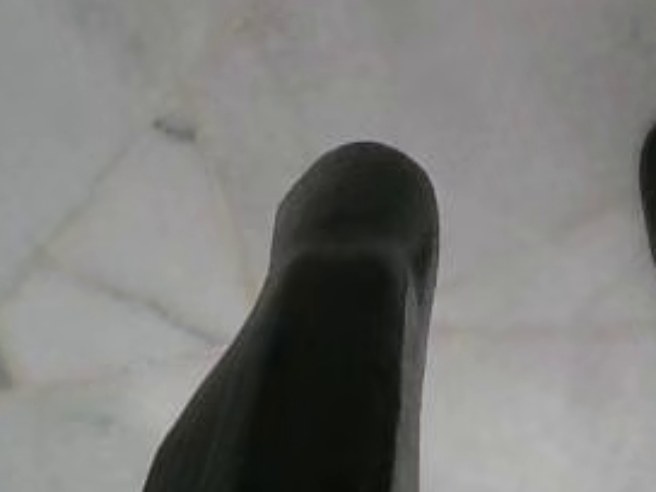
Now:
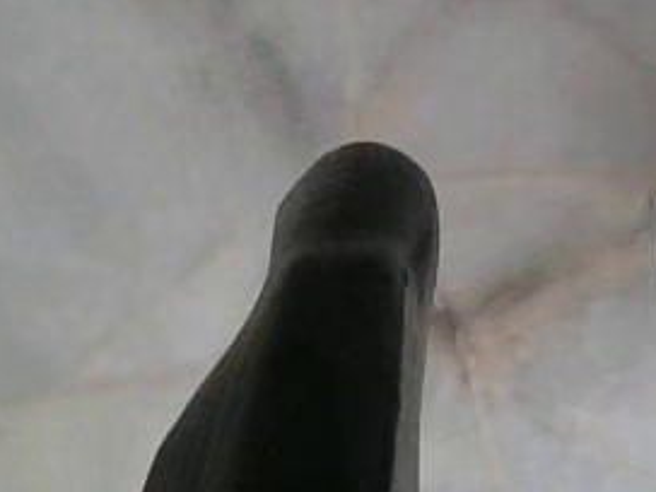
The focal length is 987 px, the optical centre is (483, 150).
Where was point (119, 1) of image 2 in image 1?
out of view
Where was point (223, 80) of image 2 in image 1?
[654, 34]
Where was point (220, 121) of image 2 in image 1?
[641, 76]
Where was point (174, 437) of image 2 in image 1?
on the gripper
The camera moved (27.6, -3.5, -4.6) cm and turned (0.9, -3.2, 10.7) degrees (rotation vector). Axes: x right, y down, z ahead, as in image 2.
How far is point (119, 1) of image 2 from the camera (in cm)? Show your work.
Same point in image 1: out of view, so can't triangulate
Estimated depth ≈ 60.8 cm
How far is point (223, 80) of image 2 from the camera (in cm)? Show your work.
Same point in image 1: (654, 34)
Lens distortion: small
With the camera's turn undone = (654, 34) rotated by (-0.9, 3.2, -10.7) degrees = (687, 13)
Shift in x = 687 − 223 = 464 px
Pixels from centre = 687 − 483 = 204 px
Depth = (focal length × move right − pixels from centre × move ahead) / shift = (987 × 27.6 − 204 × (-4.6)) / 464 = (27241.2 − (-938.4)) / 464 = 28179.6 / 464 = 60.7 cm
